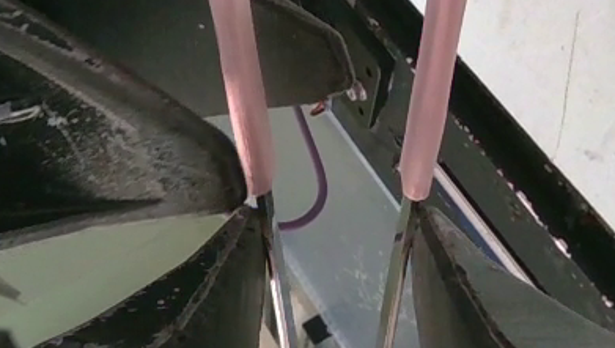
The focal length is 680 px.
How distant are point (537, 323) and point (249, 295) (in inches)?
2.10

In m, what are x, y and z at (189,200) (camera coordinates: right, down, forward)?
(-0.019, 0.004, 0.113)

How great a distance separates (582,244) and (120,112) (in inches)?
10.30

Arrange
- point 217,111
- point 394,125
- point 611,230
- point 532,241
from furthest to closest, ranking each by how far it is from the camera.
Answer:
point 394,125, point 532,241, point 611,230, point 217,111

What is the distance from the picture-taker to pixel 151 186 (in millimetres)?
114

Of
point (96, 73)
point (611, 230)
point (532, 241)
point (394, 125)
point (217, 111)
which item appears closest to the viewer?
point (96, 73)

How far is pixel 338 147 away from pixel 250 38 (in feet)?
1.268

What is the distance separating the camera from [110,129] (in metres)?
0.109

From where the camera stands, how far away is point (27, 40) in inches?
4.16

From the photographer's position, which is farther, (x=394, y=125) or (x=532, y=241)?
(x=394, y=125)

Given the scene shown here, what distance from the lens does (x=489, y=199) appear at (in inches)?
13.91

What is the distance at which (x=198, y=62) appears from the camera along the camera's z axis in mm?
155

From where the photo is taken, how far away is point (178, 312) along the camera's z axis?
0.289 ft

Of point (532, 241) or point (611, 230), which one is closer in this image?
point (611, 230)

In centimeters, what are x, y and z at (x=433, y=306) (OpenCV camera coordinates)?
(2.0, 2.1, 10.7)

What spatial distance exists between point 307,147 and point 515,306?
1.587 feet

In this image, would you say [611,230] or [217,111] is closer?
[217,111]

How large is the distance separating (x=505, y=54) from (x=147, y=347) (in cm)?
24.8

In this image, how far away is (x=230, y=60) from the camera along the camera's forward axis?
12.2 cm

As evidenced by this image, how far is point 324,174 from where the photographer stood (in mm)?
564

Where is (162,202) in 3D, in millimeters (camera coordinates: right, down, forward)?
(-24, 5, 115)

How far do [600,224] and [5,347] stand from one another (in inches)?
11.20

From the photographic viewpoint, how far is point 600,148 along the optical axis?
26.3cm
